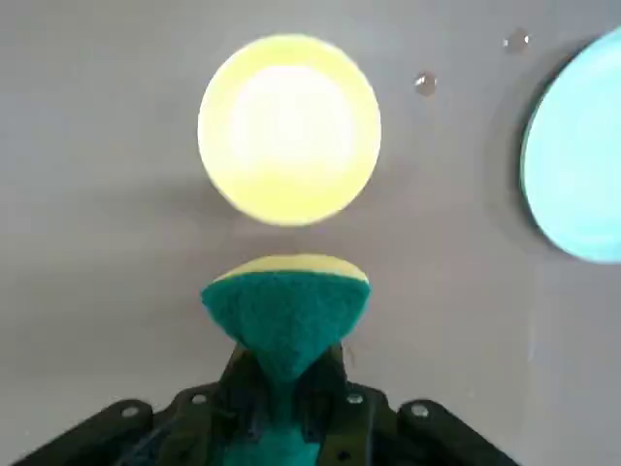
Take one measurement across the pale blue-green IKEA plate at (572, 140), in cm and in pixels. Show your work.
Real span ≈ 15.1 cm
Opposite edges: (571, 62), (571, 253)
Span in pixels = 253 − 62 = 191 px
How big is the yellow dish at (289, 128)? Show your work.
Real span ≈ 11.9 cm
Opposite edges: (289, 35), (289, 224)
Span in pixels = 224 − 35 = 189 px
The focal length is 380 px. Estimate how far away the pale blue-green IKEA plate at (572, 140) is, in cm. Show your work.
Depth = focal length × real span ÷ span in pixels = 380 × 15.1 ÷ 191 = 30.0 cm
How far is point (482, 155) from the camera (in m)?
0.30
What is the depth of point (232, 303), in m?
0.13
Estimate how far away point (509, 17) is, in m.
0.28
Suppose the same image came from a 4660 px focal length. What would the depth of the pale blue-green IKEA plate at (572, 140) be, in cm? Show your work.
Depth = focal length × real span ÷ span in pixels = 4660 × 15.1 ÷ 191 = 368.4 cm
